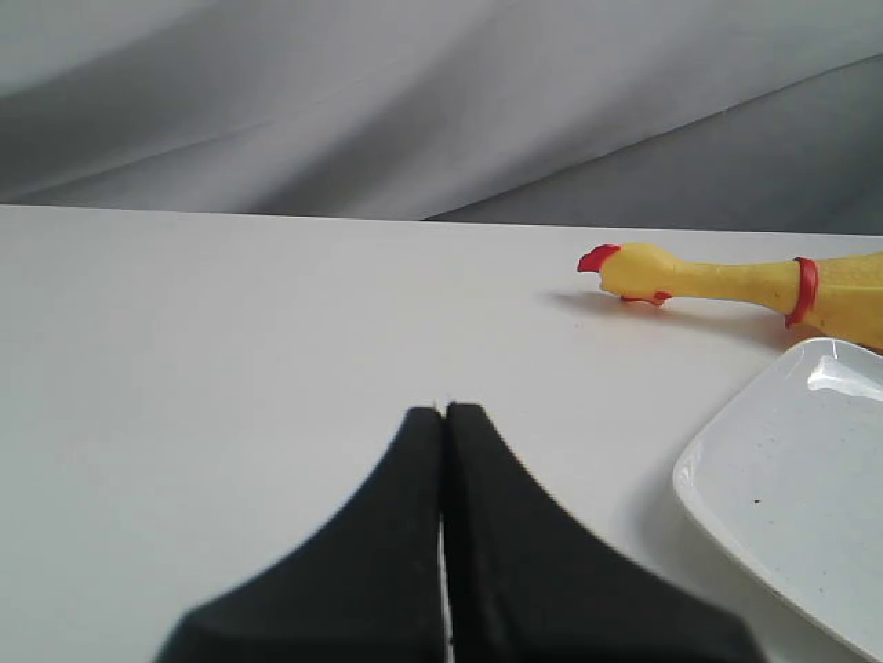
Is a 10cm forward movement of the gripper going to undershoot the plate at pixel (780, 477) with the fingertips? yes
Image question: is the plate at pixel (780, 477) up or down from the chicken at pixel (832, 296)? down
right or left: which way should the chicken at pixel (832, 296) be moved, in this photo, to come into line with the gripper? left
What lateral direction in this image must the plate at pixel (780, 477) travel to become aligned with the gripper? left
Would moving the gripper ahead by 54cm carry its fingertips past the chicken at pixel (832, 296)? yes
